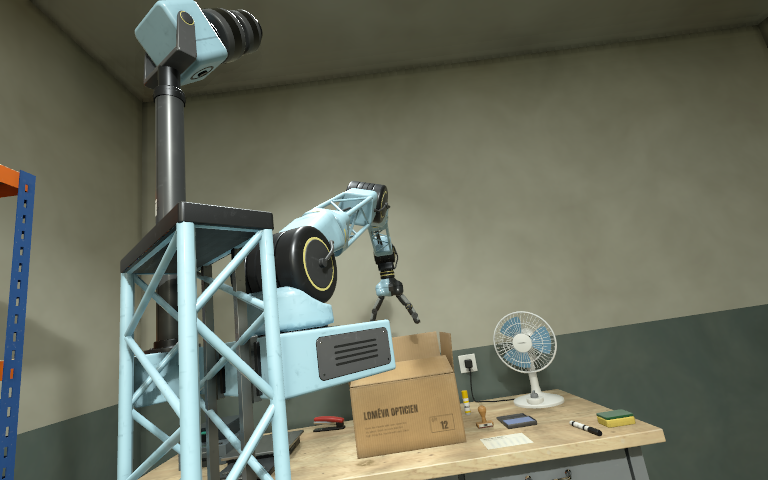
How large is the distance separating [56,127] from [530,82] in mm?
2391

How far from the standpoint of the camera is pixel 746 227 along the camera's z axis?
199.0 cm

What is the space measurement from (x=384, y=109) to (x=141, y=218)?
1494mm

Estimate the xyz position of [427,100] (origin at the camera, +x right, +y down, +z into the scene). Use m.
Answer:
(0.258, -0.827, 2.168)

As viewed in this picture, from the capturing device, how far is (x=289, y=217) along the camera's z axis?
79.17 inches

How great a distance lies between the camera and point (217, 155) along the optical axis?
6.870ft

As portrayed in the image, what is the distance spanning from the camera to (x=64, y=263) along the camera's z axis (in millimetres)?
1475

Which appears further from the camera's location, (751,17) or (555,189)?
(751,17)

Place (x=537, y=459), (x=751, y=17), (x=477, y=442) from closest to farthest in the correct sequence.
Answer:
(x=537, y=459) < (x=477, y=442) < (x=751, y=17)

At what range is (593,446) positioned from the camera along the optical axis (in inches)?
43.89

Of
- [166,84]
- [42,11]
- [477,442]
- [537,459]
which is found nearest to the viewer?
[166,84]

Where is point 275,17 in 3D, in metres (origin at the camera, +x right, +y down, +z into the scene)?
(-0.513, -1.051, 1.727)

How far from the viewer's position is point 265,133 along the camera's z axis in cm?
212.4

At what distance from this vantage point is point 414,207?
2021 millimetres

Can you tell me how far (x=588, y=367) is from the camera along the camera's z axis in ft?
6.008

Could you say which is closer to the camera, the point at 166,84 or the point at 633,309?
the point at 166,84

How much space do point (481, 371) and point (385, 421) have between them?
2.434 feet

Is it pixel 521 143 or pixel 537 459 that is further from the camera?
pixel 521 143

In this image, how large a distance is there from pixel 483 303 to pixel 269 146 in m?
1.478

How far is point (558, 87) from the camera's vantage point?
218.4cm

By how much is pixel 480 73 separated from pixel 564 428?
1908 millimetres

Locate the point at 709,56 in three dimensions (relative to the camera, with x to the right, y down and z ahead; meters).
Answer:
(1.984, -1.118, 2.228)

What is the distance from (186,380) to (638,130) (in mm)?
2548
